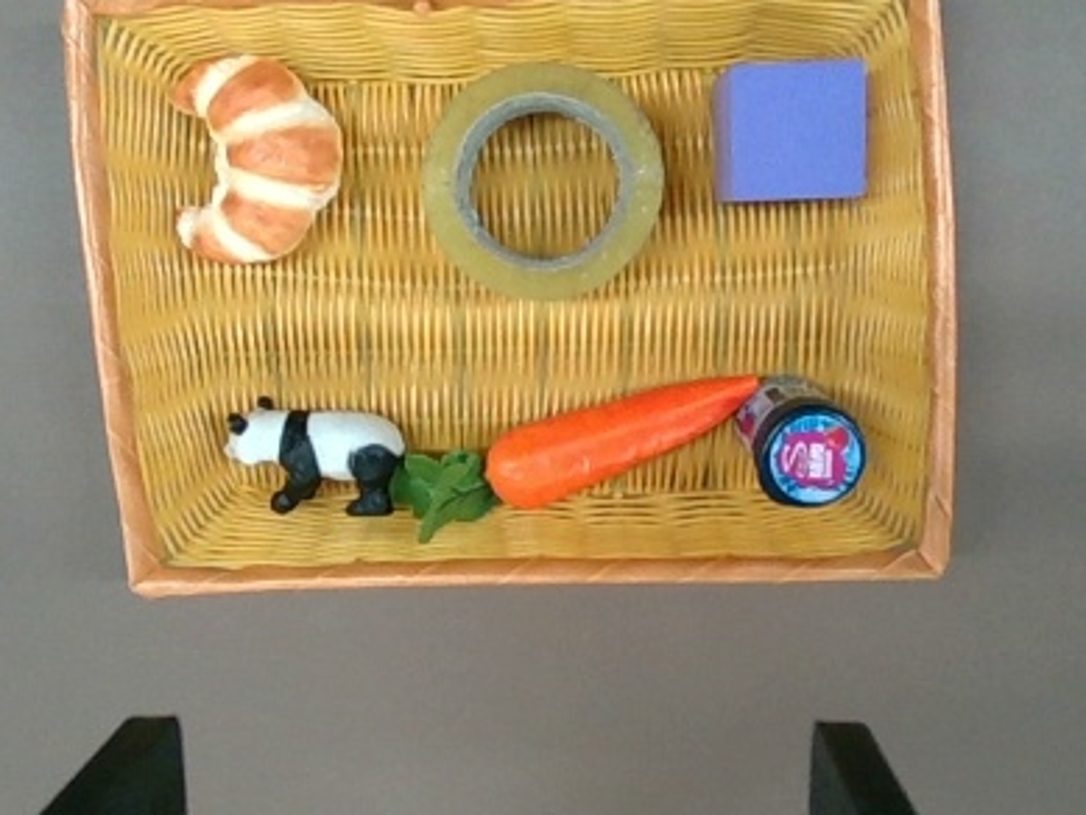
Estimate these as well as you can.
Input: For my lab report, what is the width of the tape at (529, 87)?
Output: ~11.1 cm.
Input: Camera-to-basket at (830, 294) range?
Output: ~55.4 cm.
Input: Estimate the real-world distance between the tape at (529, 87) and the basket at (830, 294).
Output: ~18.7 cm.
